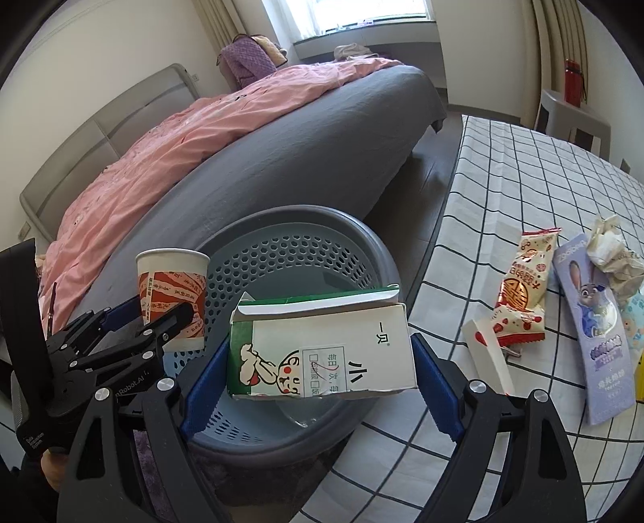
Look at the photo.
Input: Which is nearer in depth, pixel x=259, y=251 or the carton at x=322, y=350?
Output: The carton at x=322, y=350
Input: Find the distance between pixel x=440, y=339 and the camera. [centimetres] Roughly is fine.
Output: Roughly 16 centimetres
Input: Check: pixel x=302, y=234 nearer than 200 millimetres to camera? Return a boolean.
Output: False
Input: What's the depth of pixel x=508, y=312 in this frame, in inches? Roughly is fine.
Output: Roughly 5 inches
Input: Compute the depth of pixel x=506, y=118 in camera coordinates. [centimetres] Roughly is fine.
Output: Roughly 116 centimetres
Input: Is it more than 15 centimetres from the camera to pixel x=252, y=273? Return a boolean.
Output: True
